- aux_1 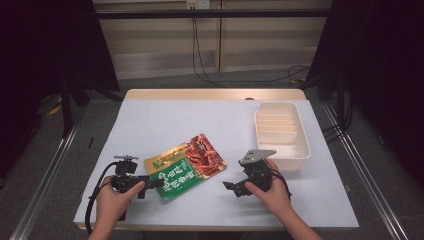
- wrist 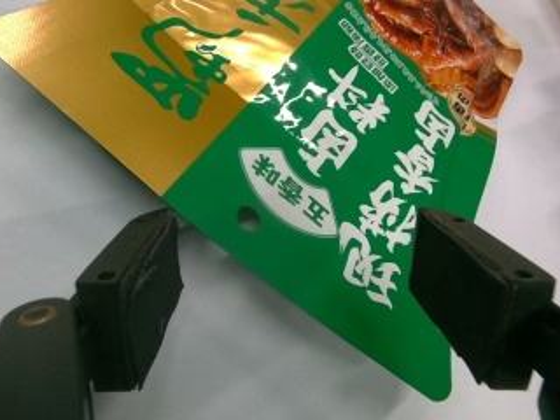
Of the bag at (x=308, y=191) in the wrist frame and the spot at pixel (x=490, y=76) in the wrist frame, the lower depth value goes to the bag at (x=308, y=191) in the wrist frame.
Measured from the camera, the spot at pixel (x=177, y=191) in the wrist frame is 4 inches away.
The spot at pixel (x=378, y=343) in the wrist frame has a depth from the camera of 5 inches.
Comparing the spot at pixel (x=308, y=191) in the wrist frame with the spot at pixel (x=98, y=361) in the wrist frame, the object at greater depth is the spot at pixel (x=308, y=191) in the wrist frame.
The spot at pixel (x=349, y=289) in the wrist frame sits 5 inches from the camera.
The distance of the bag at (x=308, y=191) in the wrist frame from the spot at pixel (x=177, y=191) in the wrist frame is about 2 inches.
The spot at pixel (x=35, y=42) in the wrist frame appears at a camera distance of 4 inches.
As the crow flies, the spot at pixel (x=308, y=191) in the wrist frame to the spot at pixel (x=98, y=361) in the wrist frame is 3 inches.
